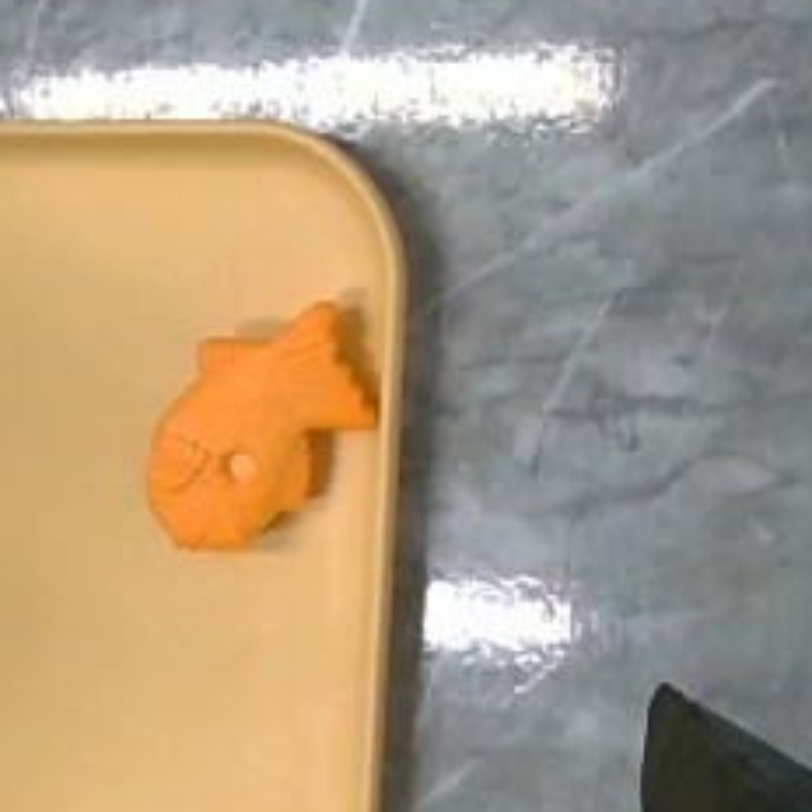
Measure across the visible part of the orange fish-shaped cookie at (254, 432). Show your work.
True size ≈ 5.1 cm
Edges: (149, 473), (361, 392)
Size in the image = √((361 - 149)² + (473 - 392)²) = 227 px
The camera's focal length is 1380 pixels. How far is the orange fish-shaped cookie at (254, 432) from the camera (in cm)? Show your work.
Distance from the camera = focal length · true size / size in the image = 1380 · 5.1 / 227 = 31.0 cm
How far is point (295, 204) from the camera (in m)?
0.301
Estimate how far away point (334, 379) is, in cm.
29.3
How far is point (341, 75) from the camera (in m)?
0.294
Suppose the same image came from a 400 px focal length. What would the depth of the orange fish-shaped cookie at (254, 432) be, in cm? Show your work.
Distance from the camera = focal length · true size / size in the image = 400 · 5.1 / 227 = 9.0 cm
